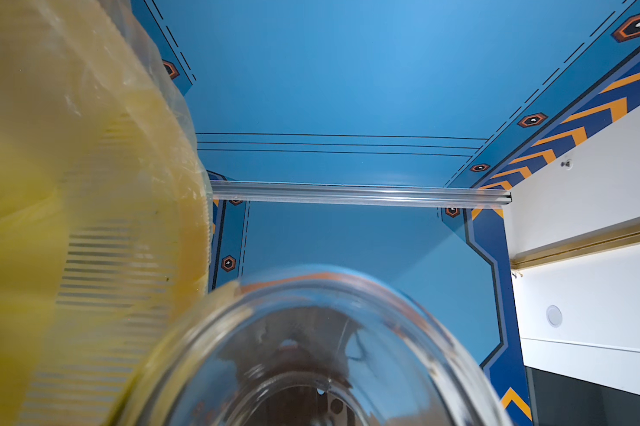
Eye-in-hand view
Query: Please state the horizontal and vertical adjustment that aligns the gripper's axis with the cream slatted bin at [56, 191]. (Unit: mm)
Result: left: 162, up: 18
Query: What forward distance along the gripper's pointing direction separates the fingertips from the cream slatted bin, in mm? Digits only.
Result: 111
